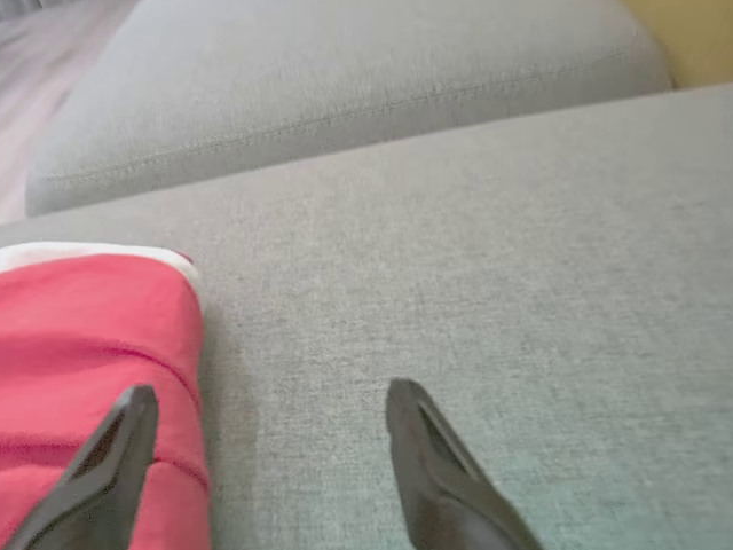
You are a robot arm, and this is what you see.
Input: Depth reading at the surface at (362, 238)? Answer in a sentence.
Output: Looking through the camera, the surface at (362, 238) is about 23.4 centimeters away.
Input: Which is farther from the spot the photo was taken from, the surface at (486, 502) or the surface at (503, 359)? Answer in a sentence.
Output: Between the surface at (486, 502) and the surface at (503, 359), the one lying at greater depth is the surface at (503, 359).
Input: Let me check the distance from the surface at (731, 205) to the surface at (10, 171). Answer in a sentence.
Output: The vector from the surface at (731, 205) to the surface at (10, 171) has a length of 160.5 centimeters.
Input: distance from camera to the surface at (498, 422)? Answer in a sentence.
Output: The distance from the camera to the surface at (498, 422) is 15.4 centimeters.
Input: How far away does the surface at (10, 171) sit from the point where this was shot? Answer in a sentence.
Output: The surface at (10, 171) appears at a camera distance of 140.2 centimeters.
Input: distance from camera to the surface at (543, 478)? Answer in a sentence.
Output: In this image, the depth of the surface at (543, 478) is roughly 14.1 centimeters.
